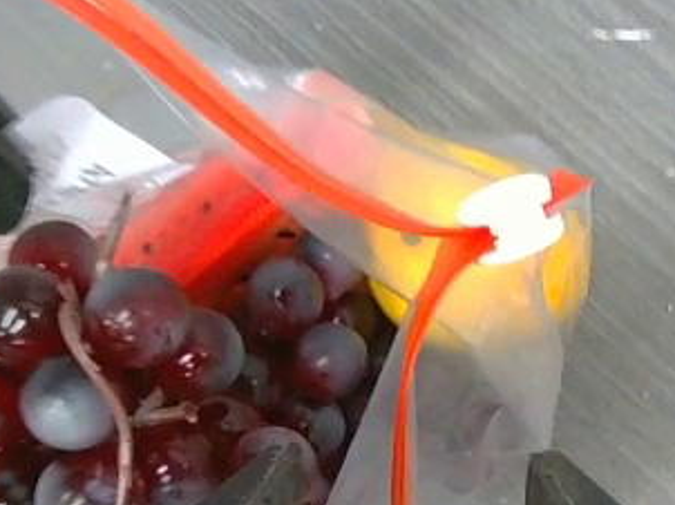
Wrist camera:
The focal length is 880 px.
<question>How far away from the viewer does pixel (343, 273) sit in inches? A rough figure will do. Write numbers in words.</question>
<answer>nine inches</answer>
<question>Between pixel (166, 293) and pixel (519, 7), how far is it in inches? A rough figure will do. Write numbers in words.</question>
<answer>ten inches</answer>
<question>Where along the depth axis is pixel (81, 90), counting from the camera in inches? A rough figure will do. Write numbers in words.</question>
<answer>sixteen inches</answer>
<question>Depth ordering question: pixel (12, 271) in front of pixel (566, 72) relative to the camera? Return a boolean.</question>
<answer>true</answer>
